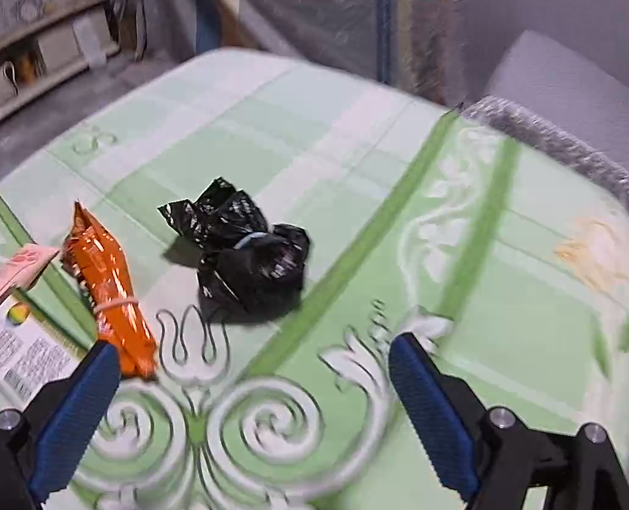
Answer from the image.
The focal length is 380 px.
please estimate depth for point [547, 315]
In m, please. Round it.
0.26 metres.
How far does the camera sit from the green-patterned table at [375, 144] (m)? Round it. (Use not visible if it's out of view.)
0.38 metres.
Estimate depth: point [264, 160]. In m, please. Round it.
0.36 metres.
